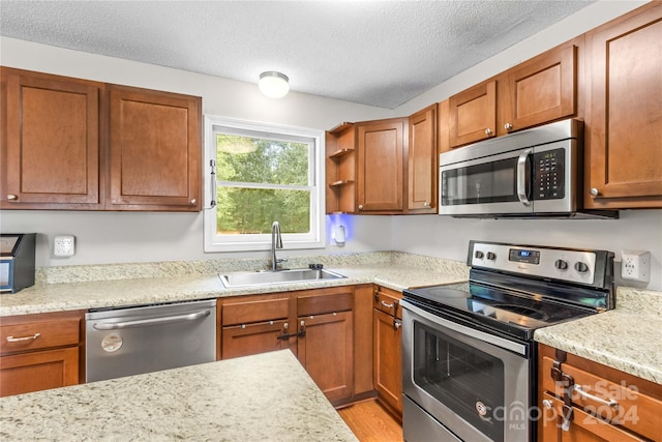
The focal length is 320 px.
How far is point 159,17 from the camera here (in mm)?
1779

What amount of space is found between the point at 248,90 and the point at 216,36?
658mm

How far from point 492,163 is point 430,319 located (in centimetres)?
91

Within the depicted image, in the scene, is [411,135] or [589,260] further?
[411,135]

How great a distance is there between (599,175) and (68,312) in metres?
2.57

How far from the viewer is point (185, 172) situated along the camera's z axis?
2.09 m

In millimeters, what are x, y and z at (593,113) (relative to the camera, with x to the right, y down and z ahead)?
(1134, -465, 1369)

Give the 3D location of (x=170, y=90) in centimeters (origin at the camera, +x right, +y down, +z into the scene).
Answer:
(-120, -98, 237)

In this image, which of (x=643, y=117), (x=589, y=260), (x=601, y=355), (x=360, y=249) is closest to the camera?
(x=601, y=355)

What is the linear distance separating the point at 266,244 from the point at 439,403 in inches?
66.2

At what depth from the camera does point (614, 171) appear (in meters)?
1.30

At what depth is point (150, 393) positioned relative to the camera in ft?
2.40

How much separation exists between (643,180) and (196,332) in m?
2.21

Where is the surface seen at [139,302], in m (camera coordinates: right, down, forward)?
(-1.03, 0.44, 1.71)

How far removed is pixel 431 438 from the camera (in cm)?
166

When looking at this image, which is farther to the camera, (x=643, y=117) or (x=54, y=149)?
(x=54, y=149)

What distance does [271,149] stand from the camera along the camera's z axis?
2820 millimetres

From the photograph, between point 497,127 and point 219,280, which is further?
point 219,280

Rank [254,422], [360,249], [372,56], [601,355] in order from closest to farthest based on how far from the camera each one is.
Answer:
[254,422] < [601,355] < [372,56] < [360,249]

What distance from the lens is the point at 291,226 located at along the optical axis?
2.87 meters

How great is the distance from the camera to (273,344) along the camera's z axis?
2.00 m

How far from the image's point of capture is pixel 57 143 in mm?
1797

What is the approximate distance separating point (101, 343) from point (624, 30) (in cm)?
278
